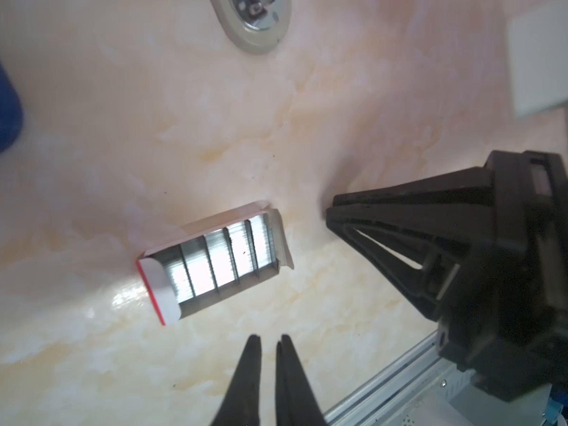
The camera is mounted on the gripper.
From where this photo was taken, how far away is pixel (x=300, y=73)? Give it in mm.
137mm or so.
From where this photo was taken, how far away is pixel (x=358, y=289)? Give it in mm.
204mm or so.
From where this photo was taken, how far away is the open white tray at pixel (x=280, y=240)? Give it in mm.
154mm or so.
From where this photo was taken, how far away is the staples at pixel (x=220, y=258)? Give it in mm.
137mm or so.
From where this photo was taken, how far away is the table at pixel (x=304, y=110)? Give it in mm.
144mm or so.
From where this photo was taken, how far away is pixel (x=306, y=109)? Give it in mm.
144mm or so.
